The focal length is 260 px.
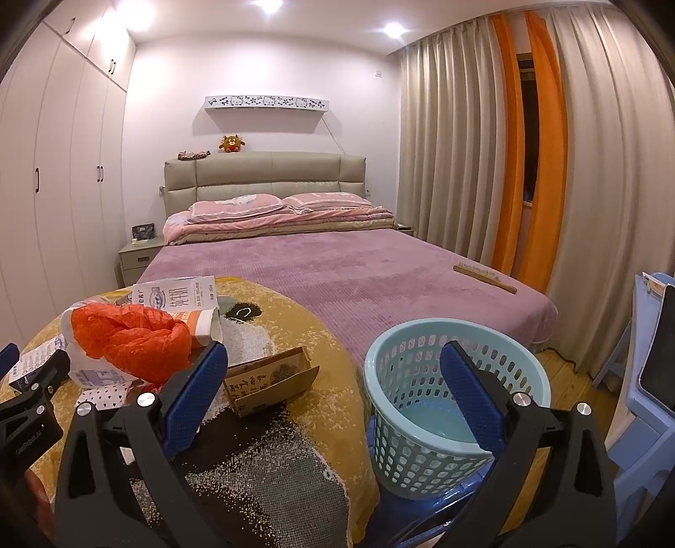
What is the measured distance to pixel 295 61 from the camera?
192.4 centimetres

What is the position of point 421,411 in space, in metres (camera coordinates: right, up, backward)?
(0.167, -0.273, -0.445)

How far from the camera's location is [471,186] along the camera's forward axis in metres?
1.812

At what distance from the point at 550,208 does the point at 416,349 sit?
159.8cm

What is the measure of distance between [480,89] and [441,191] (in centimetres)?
102.4

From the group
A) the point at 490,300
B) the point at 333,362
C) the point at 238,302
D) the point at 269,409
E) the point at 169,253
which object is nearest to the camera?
the point at 269,409

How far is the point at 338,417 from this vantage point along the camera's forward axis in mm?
212

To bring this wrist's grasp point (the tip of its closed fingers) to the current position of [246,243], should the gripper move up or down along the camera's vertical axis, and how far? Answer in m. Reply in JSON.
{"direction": "up", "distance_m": 0.223}

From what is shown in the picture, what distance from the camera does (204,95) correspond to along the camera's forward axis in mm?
1737

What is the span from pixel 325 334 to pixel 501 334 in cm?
29.3

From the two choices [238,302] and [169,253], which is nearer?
[238,302]

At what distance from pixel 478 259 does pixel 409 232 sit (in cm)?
92.5

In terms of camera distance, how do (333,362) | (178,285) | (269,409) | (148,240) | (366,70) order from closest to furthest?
(269,409) → (333,362) → (178,285) → (148,240) → (366,70)

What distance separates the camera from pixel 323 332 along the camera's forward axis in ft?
1.104

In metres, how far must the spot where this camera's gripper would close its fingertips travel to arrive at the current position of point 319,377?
0.151

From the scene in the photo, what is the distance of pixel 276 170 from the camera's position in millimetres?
2117

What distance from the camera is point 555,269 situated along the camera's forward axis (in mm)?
1246

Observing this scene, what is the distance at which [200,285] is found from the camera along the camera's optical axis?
1.085 ft

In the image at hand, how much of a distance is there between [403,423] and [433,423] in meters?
0.278

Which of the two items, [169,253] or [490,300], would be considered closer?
[490,300]

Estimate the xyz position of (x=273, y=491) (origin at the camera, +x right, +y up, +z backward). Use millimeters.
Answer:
(-47, -161, -137)

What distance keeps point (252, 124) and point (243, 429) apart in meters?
2.495

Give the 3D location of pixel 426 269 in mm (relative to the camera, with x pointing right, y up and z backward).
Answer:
(411, 19, -1154)

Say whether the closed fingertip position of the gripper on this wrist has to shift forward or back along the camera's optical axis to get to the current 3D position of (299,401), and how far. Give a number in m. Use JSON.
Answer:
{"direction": "forward", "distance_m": 0.098}

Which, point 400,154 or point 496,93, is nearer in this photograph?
point 496,93

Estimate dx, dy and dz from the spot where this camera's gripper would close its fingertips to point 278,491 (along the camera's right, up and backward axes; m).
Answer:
(-0.044, -0.124, -0.009)

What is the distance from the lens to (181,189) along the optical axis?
1.832 m
